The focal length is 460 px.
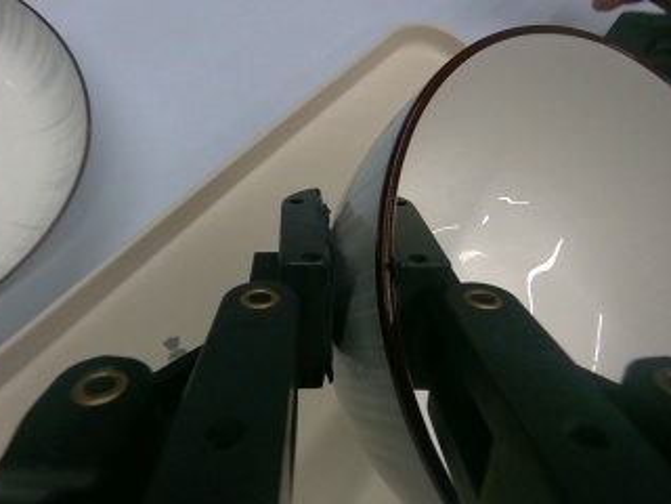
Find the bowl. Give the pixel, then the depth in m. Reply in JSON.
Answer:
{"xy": [583, 211], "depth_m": 0.165}

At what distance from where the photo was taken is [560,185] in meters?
0.162

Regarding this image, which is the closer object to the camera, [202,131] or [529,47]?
[529,47]

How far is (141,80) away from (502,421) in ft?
0.773

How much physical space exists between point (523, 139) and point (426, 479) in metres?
0.117

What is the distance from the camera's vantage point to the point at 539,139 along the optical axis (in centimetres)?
15.2

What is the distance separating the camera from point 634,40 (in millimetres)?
219

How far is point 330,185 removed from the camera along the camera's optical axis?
0.759 ft

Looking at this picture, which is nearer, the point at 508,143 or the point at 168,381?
the point at 168,381

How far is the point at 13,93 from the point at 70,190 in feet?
0.239

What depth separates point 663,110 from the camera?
0.141m

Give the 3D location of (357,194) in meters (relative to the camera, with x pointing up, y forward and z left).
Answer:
(0.013, 0.102, -0.005)

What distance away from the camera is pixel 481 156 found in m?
0.152

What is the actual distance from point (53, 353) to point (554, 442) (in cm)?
17.6

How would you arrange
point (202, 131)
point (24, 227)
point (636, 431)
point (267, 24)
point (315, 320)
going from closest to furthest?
point (636, 431) < point (315, 320) < point (24, 227) < point (202, 131) < point (267, 24)

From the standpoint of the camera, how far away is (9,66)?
195 mm

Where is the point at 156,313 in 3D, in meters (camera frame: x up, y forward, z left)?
(-0.025, 0.182, 0.074)

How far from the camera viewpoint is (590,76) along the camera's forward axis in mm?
134
